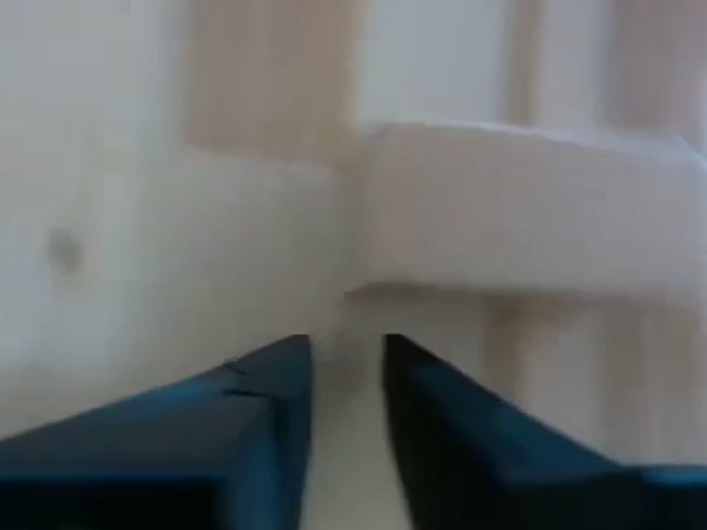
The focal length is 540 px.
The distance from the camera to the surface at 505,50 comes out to 134 millimeters.
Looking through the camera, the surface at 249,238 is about 115 millimeters away.
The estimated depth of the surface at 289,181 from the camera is 118 millimeters.
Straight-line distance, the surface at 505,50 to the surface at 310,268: 71 millimeters.
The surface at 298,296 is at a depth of 116 millimeters.
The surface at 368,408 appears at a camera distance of 117 millimeters.
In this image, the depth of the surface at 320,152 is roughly 121 millimeters.
